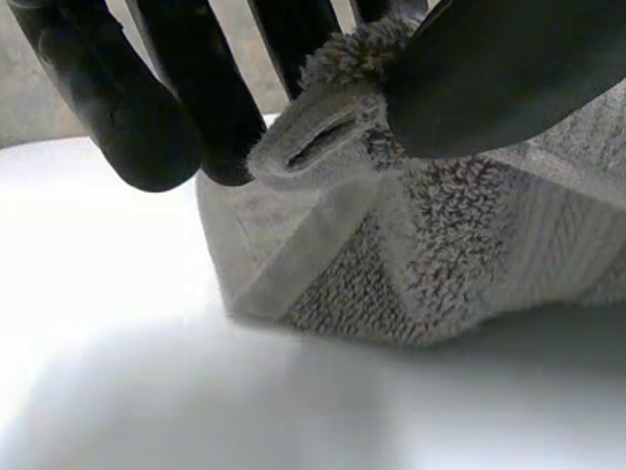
Q1. Less than 130 mm between the lens and pixel x=178, y=342? Return a boolean.
A1. False

Q2. What is the Euclidean distance between pixel x=246, y=429 and pixel x=31, y=273 in millimeters?
A2. 179 mm

Q3. How far are pixel x=297, y=382 and pixel x=318, y=419 from each other in millimeters?
A3. 20 mm

